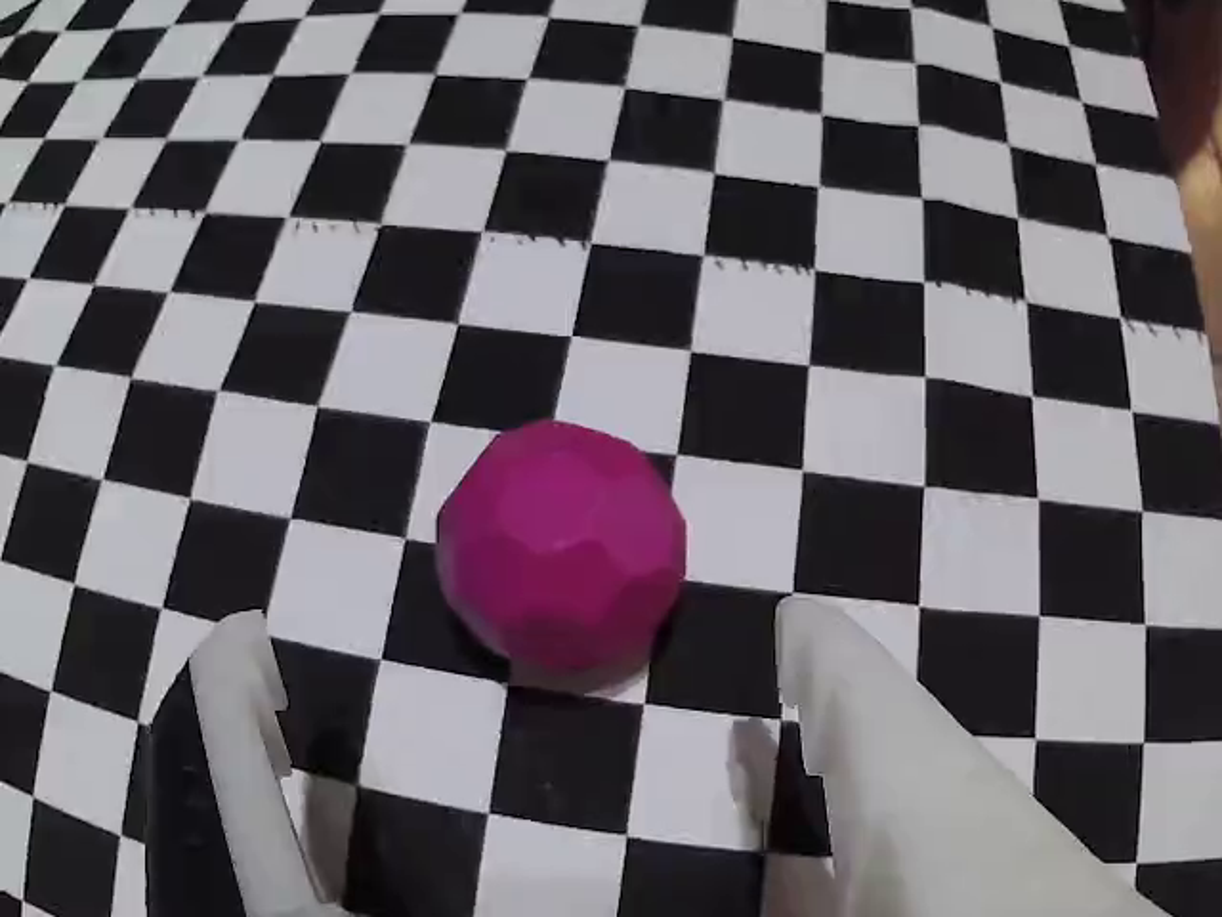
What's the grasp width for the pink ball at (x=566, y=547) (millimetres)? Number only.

33

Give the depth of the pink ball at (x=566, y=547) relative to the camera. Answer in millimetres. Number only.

126

